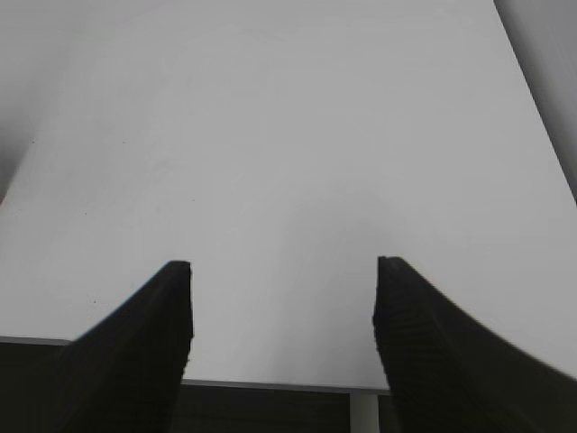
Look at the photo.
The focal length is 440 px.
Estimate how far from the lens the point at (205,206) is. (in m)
0.421 m
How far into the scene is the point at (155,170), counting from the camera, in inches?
17.5 in
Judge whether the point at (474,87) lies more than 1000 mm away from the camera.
no
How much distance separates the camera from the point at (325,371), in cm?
33.7 cm
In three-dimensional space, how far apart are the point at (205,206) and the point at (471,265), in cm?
24.6 cm
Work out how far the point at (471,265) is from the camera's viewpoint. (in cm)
38.5 cm
